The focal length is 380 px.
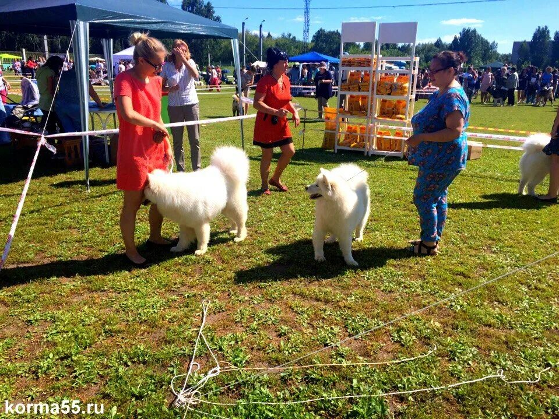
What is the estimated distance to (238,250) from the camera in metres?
4.44

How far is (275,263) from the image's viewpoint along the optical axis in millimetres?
4176

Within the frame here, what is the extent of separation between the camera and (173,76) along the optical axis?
6100mm

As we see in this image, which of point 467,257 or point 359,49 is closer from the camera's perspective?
point 467,257

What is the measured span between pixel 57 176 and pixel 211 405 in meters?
6.49

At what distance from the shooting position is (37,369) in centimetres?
258

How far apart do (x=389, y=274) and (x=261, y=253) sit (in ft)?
4.67

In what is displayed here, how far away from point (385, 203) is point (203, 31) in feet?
16.6

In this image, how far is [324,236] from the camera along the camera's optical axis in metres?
4.14

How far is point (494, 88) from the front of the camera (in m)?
24.8

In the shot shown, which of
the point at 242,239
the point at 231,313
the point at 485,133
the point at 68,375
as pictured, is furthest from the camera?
the point at 485,133

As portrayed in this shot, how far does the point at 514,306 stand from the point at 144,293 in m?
3.32

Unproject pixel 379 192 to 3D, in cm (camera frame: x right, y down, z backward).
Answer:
(173, -30, -665)

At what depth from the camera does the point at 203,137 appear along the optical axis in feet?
37.4

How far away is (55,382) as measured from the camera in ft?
8.10

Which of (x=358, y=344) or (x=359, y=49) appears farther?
(x=359, y=49)

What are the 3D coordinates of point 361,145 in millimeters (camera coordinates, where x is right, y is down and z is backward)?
(2118, -1637, -9892)

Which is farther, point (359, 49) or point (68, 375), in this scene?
point (359, 49)

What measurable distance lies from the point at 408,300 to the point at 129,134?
9.75 feet

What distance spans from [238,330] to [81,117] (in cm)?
494

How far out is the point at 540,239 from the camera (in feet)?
15.8

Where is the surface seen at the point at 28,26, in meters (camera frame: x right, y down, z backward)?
(-6.04, -4.40, -9.22)

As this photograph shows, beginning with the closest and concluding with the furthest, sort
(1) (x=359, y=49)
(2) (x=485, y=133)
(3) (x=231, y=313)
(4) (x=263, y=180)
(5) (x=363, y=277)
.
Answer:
(3) (x=231, y=313)
(5) (x=363, y=277)
(4) (x=263, y=180)
(2) (x=485, y=133)
(1) (x=359, y=49)
